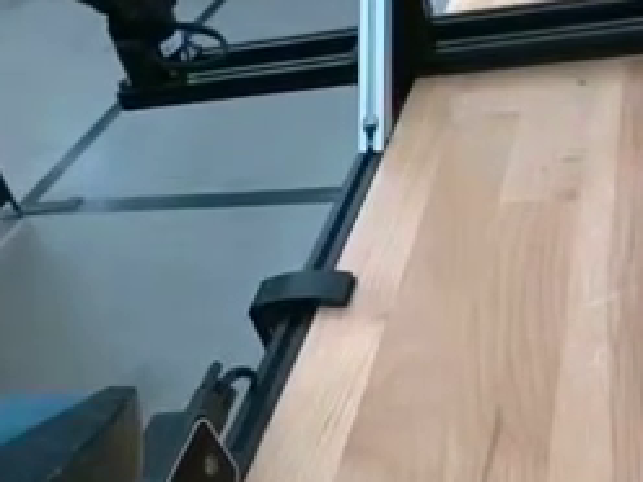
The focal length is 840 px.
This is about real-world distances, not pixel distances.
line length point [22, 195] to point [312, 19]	47 inches
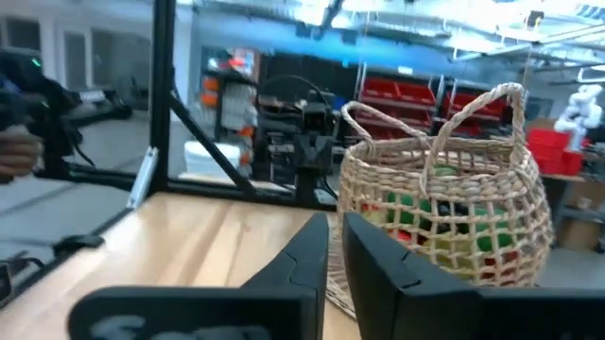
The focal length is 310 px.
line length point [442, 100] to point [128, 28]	192 inches
